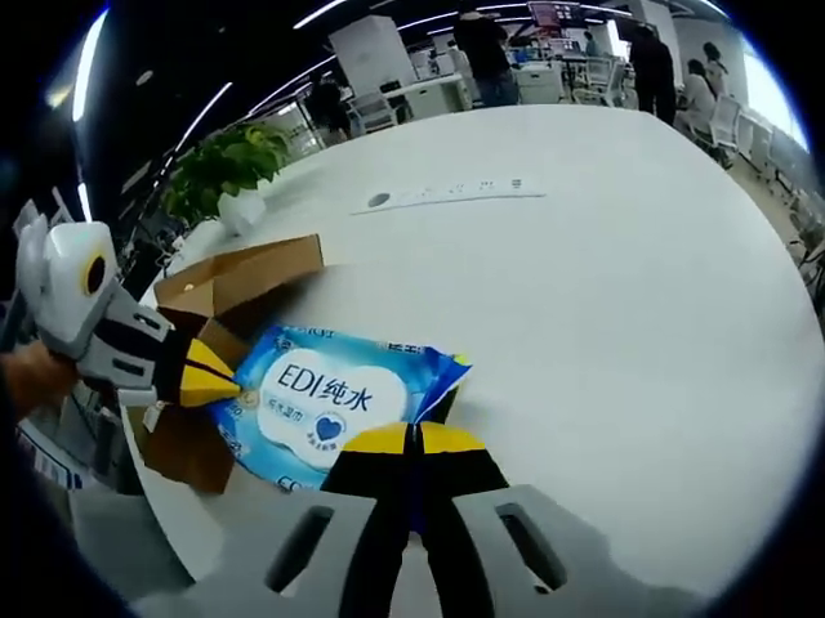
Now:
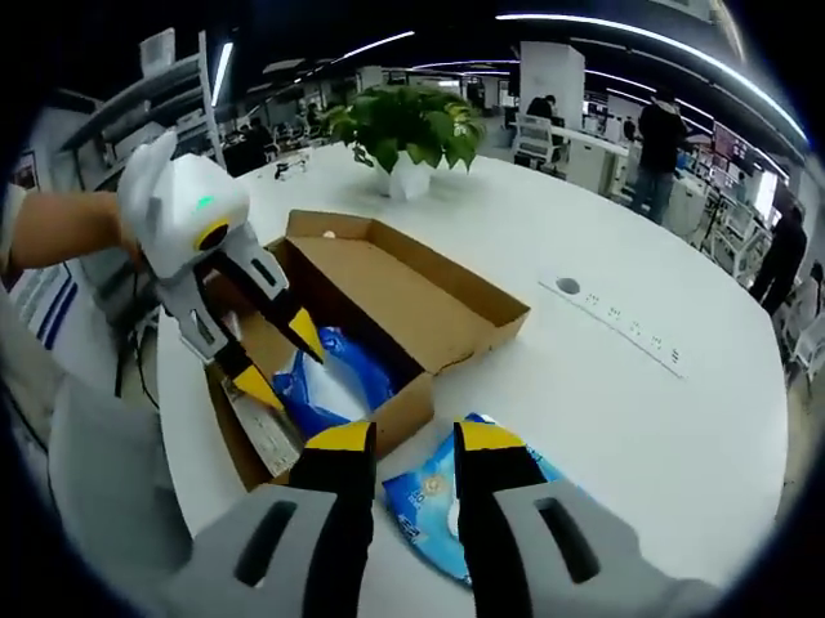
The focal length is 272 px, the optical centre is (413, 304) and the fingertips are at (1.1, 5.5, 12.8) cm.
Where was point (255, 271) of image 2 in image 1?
[139, 322]
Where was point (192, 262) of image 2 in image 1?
[90, 321]
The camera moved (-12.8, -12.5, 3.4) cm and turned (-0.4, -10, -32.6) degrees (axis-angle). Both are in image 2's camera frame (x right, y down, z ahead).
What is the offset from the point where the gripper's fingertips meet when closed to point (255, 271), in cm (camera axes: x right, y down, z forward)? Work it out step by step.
Same point in image 1: (139, 322)
Lens distortion: too large to triangulate
Depth by eye ≈ 18.0 cm
Right of the camera ≈ -11.9 cm
Down from the camera ≈ -2.5 cm
Offset = (right, down, depth) - fingertips = (-11.9, -2.5, 18.0) - (1.1, 5.5, 12.8) = (-13.0, -8.0, 5.2) cm
Between the fingers? no
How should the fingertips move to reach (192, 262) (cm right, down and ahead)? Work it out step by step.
Same point in image 1: (90, 321)
Lens distortion: too large to triangulate
Depth by eye ≈ 13.5 cm
Right of the camera ≈ -14.6 cm
Down from the camera ≈ -2.8 cm
Offset = (right, down, depth) - fingertips = (-14.6, -2.8, 13.5) - (1.1, 5.5, 12.8) = (-15.7, -8.3, 0.7) cm
Between the fingers? no
